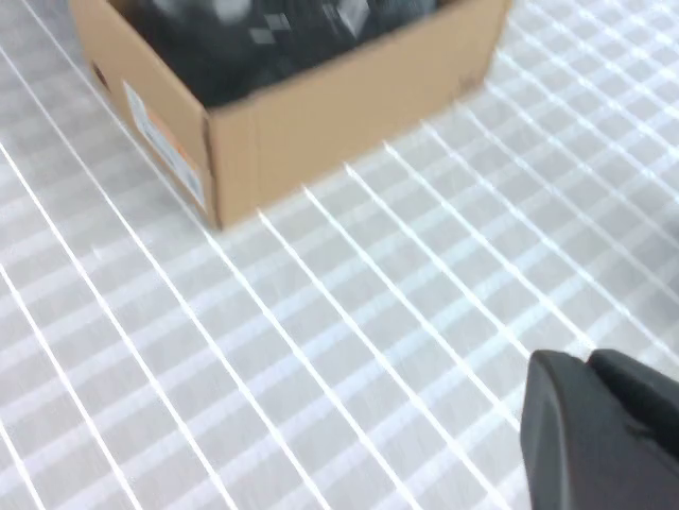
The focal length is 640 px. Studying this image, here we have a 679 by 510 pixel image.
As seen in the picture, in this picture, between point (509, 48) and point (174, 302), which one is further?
point (509, 48)

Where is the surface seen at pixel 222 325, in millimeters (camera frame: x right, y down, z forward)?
(-80, 44, 453)

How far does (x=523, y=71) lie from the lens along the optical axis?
2.033ft

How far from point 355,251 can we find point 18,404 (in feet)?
0.832

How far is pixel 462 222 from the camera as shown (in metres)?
0.514

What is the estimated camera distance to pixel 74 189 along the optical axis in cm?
51.1

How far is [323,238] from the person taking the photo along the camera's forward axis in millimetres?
498

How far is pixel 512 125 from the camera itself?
22.76 inches

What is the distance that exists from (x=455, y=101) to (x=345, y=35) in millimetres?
118

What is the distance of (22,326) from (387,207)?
28.3 centimetres

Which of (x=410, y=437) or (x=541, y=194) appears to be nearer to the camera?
(x=410, y=437)

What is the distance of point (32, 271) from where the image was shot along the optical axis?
470 millimetres

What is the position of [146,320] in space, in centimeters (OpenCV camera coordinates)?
(-13.3, 4.0, 45.4)

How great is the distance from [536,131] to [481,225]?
0.125 meters

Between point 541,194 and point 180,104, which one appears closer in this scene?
point 180,104

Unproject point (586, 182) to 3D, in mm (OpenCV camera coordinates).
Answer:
(213, -69, 547)

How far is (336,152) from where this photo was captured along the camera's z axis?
20.24 inches

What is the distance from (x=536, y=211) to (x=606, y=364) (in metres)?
0.440

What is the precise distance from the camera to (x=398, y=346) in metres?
0.451

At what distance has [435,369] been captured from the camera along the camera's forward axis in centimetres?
44.3

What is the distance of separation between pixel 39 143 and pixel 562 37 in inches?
19.86
